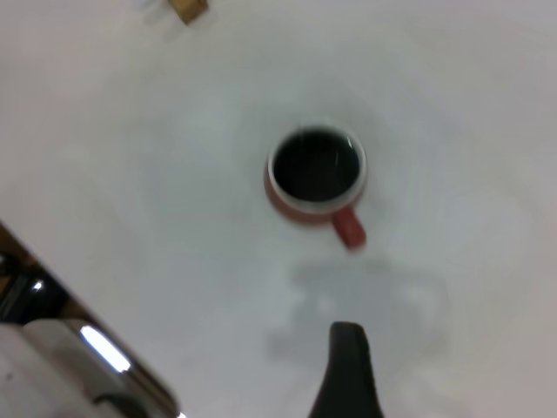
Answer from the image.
> I'd like the distance from the camera to point (106, 238). I need it in m.
about 0.53 m
> Find a red cup. Give the pixel, then the depth in m. (Use "can't see it" if it's out of view.)
(350, 228), 0.48 m
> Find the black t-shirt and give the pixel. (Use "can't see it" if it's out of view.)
can't see it
